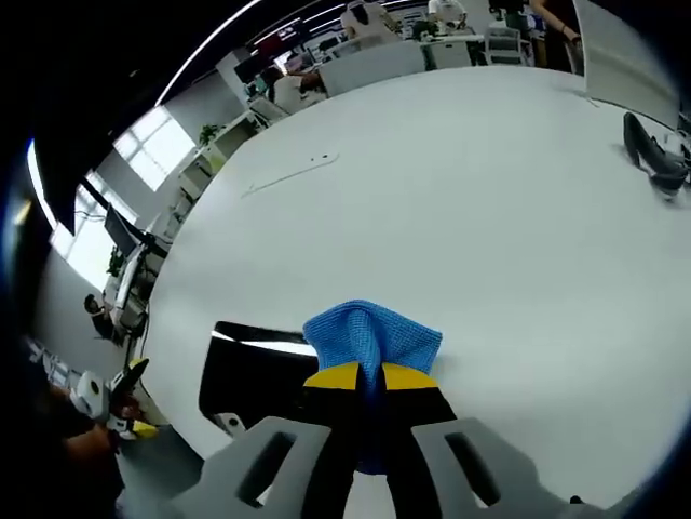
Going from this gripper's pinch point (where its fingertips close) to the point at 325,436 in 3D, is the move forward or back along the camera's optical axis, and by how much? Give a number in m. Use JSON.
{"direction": "back", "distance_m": 0.075}

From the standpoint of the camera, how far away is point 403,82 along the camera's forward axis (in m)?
0.613

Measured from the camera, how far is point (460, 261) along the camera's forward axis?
0.702 ft

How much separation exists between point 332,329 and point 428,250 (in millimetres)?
152

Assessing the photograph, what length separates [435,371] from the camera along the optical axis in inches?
6.68

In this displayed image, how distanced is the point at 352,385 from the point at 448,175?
0.965 ft

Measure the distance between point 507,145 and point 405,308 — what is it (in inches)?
12.34

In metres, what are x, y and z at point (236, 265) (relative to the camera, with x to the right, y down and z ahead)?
(-0.216, 0.005, 0.368)

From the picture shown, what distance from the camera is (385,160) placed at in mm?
358

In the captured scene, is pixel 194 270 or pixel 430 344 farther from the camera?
pixel 194 270

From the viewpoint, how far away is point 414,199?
283mm

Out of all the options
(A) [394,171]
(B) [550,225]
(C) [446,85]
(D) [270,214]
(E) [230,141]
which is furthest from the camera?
(E) [230,141]

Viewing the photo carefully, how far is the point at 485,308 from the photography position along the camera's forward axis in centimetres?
18.0

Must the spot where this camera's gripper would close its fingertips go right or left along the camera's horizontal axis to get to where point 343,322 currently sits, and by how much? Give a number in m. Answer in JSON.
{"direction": "left", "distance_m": 0.019}

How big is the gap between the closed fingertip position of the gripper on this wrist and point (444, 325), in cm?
9.0

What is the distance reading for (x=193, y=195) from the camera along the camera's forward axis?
12.298 ft

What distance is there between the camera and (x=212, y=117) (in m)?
3.547

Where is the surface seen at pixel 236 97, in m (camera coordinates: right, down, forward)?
(-2.860, -3.930, 3.775)

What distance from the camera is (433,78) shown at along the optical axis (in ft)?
1.819

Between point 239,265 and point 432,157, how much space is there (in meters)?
0.374

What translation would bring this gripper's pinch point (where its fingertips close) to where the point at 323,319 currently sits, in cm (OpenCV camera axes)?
(-3.1, -2.2, 0.1)

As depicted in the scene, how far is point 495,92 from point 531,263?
0.524 metres

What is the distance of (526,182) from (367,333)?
286mm

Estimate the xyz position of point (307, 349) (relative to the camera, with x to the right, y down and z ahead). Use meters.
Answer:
(-0.052, 0.090, 0.219)

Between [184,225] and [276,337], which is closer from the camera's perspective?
[276,337]

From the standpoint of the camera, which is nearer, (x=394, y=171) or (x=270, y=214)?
(x=394, y=171)

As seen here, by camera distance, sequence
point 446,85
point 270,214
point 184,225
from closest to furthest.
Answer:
point 270,214
point 446,85
point 184,225
